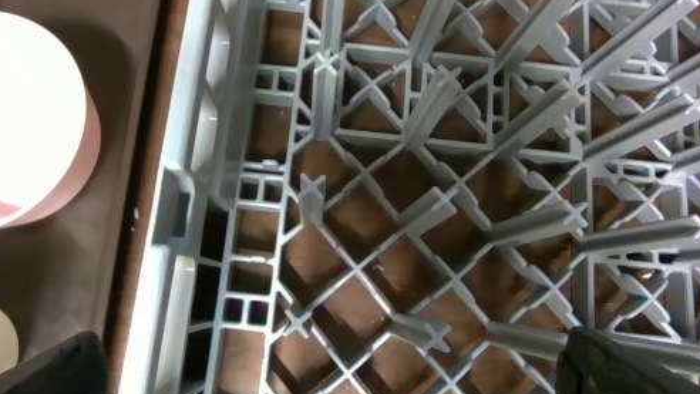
1. how far from the dark brown serving tray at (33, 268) are the gripper tips right now
Answer in mm. No need to be exact. Reply in plain English.
The dark brown serving tray lies roughly 235 mm from the fingertips.
